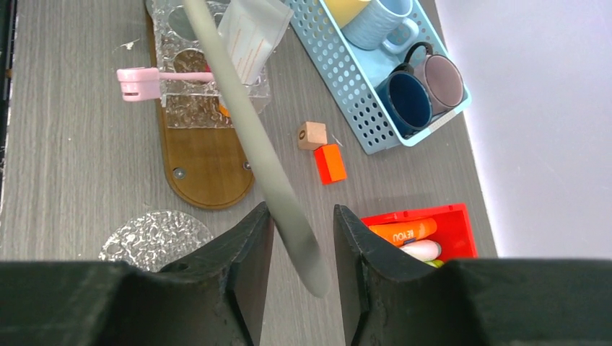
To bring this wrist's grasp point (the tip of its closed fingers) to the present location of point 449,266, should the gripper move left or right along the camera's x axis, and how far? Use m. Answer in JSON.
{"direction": "right", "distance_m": 0.019}

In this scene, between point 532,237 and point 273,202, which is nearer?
point 273,202

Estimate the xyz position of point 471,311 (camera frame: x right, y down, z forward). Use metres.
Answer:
(0.016, 0.014, 0.031)

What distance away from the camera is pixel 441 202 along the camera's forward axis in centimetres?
55.0

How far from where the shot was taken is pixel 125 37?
1.192ft

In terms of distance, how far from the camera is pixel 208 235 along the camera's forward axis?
350mm

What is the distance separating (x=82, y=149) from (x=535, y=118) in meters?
0.687

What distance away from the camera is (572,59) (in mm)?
510

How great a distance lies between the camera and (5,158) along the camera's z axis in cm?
28.5

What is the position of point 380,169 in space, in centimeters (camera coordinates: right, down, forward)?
(11.7, -0.7, 49.9)

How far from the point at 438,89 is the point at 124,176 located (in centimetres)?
44.9

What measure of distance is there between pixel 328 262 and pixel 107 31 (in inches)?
15.21

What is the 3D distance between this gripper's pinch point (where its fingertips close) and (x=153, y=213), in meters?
0.242

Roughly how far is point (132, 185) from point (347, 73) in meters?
0.308

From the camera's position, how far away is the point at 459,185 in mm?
585

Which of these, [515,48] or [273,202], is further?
[515,48]

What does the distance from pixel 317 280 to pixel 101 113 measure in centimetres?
32.0

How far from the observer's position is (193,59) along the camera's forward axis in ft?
0.932

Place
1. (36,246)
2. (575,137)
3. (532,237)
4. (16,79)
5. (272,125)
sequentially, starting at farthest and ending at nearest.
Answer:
(532,237), (575,137), (272,125), (16,79), (36,246)

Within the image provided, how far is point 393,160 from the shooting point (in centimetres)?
51.8

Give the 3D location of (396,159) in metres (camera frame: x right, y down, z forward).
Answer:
(0.149, -0.024, 0.522)

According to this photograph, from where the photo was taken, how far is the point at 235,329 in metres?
0.071

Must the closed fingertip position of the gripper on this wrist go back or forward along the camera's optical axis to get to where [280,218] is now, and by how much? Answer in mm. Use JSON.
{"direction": "back", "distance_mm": 22}

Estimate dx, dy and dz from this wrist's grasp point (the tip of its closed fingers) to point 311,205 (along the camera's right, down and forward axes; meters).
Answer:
(0.008, 0.026, 0.274)

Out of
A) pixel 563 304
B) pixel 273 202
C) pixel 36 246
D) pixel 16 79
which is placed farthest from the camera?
pixel 16 79

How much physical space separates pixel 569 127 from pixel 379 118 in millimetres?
346

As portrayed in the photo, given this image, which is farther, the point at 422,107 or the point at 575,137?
the point at 575,137
